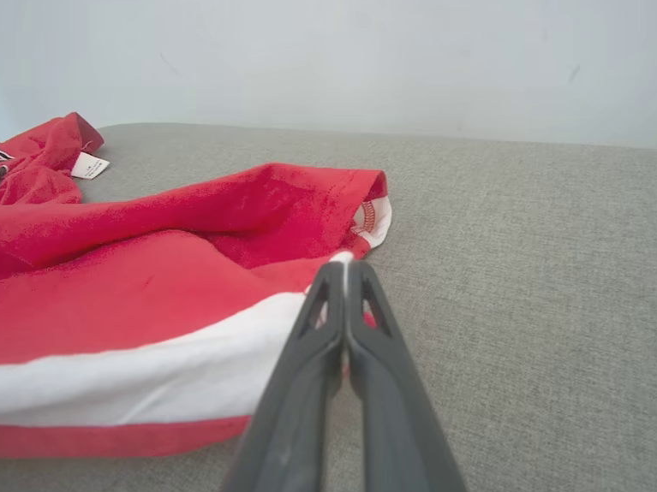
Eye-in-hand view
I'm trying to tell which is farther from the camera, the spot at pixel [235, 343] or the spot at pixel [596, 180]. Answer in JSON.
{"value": "spot at pixel [596, 180]"}
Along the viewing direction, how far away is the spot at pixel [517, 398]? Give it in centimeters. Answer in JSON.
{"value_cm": 15.5}
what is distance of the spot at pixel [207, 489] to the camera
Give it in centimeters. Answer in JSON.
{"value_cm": 16.1}
